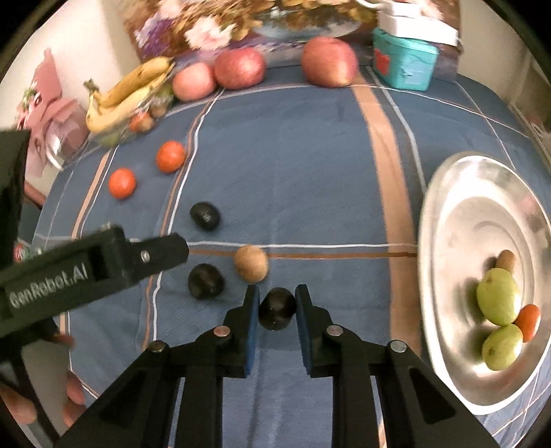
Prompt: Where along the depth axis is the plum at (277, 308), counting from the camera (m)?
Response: approximately 0.112 meters

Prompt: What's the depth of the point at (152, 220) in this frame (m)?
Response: approximately 0.194 meters

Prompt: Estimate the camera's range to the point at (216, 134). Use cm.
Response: approximately 21.7 centimeters

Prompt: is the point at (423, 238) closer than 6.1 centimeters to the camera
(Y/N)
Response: N

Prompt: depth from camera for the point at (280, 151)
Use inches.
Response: approximately 7.4 inches

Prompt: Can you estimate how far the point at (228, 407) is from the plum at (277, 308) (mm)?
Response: approximately 97 millimeters

